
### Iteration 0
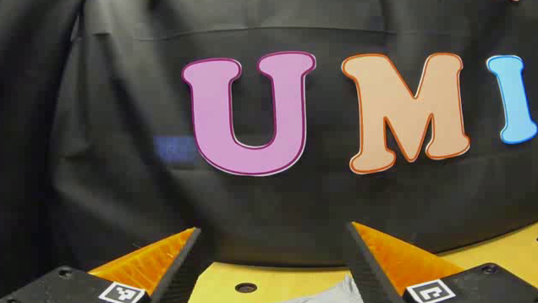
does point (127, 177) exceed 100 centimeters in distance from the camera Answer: no
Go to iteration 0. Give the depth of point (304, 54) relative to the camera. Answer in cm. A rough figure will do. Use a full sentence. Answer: The estimated depth of point (304, 54) from the camera is 57 centimeters.

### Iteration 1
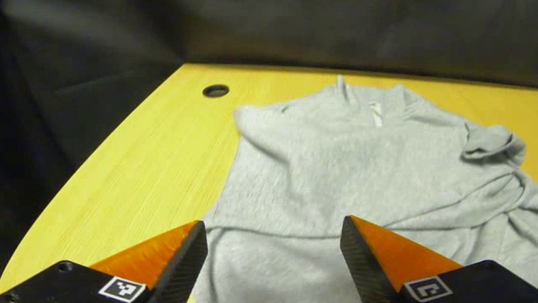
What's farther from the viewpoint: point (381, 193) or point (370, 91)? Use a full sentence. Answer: Checking point (381, 193) against point (370, 91), the farther from the camera turns out to be point (370, 91).
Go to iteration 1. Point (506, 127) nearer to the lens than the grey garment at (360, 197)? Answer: no

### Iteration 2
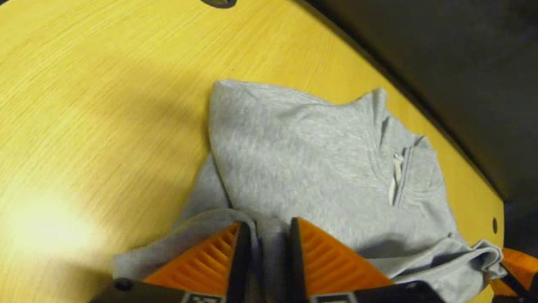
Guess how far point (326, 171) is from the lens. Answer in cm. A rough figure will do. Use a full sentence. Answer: The estimated depth of point (326, 171) from the camera is 21 centimeters.

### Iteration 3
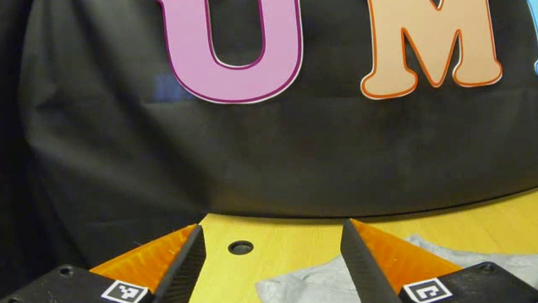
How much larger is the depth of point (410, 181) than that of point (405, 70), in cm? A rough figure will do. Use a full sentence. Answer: Measured from the camera, point (410, 181) sits behind point (405, 70) by 9 centimeters.
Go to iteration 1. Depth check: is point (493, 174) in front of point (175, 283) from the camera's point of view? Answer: no
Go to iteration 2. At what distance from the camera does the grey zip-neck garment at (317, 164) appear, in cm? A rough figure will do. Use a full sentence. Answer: The camera sees the grey zip-neck garment at (317, 164) at a depth of 20 centimeters.
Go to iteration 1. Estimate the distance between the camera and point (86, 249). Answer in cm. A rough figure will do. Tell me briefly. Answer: The camera sees point (86, 249) at a depth of 23 centimeters.
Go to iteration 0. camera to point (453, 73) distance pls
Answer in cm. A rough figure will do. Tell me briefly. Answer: The depth of point (453, 73) is 54 centimeters.
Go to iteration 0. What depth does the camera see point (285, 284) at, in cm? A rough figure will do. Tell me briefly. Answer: Along the camera's viewing axis, point (285, 284) is 58 centimeters out.
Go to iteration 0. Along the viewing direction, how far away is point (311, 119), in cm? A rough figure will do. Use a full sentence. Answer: Seen from the camera, point (311, 119) lies at a depth of 59 centimeters.
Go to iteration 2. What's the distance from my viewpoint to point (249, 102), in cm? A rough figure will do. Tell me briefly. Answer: In camera coordinates, point (249, 102) has a depth of 18 centimeters.
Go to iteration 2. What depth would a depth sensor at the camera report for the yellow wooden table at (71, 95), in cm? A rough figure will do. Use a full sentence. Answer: Relative to the camera, the yellow wooden table at (71, 95) sits at a depth of 14 centimeters.
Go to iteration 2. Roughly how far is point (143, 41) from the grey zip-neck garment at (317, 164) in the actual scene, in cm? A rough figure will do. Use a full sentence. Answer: The distance separating point (143, 41) and the grey zip-neck garment at (317, 164) is roughly 18 centimeters.
